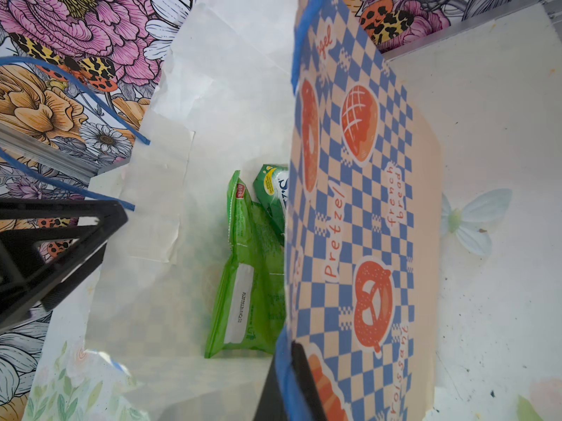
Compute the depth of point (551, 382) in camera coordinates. 21.7 cm
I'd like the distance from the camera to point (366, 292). 14.6 cm
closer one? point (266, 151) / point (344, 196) point (344, 196)
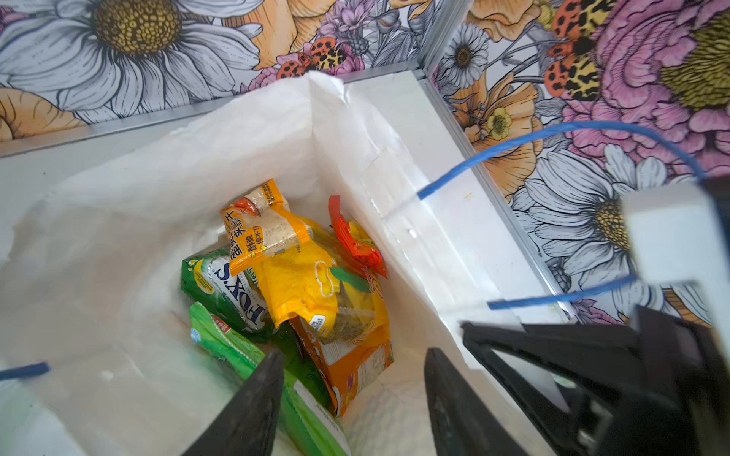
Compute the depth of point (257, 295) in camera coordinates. 31.0 cm
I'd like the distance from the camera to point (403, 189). 17.0 cm
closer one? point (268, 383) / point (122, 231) point (268, 383)
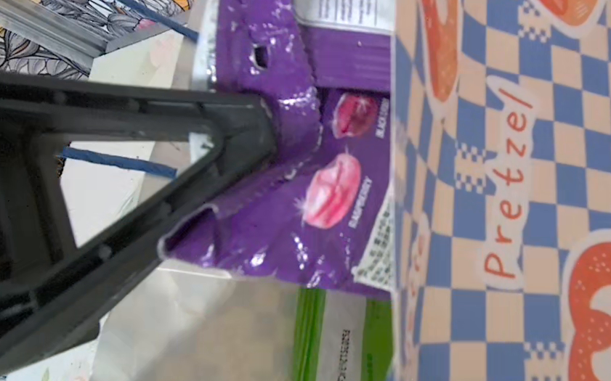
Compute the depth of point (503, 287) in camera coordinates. 12.0 cm
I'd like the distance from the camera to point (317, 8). 12.7 cm
